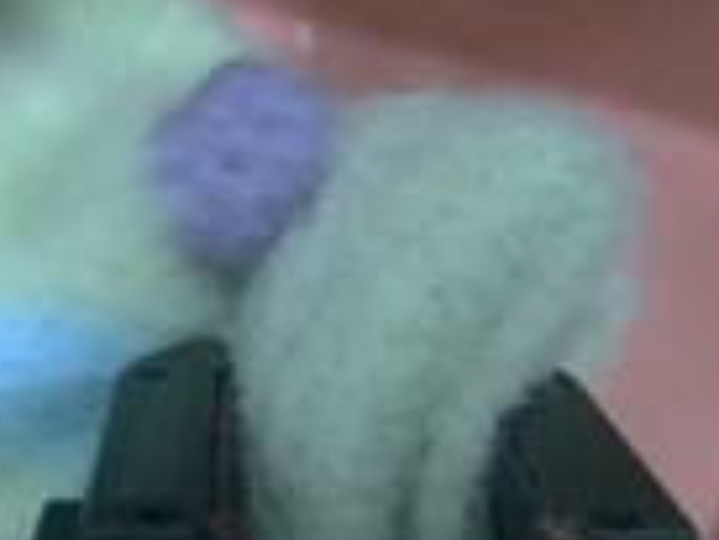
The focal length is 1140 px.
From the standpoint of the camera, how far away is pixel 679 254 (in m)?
0.160

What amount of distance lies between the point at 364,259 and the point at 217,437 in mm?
19

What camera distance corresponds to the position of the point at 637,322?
0.519 ft

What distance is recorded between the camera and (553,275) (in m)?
0.095

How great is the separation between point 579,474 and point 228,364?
3.2 centimetres

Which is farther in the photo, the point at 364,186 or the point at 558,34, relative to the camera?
the point at 558,34

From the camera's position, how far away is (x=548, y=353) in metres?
0.096

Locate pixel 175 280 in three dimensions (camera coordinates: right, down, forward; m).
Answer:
(-0.017, 0.001, 0.104)

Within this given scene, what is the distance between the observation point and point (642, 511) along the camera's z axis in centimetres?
7.6

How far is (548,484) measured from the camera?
0.079 metres

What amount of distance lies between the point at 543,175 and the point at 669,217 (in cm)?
7.2

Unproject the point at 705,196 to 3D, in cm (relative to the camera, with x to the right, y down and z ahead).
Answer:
(4.6, -0.9, 16.1)

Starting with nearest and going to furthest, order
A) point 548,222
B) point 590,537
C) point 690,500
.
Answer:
point 590,537, point 548,222, point 690,500

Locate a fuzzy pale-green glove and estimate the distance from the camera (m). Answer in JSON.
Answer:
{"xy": [380, 458], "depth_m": 0.088}

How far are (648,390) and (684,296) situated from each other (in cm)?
1.4

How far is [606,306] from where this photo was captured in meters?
0.101

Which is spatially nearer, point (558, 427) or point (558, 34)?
point (558, 427)

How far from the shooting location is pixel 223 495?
8.1 cm
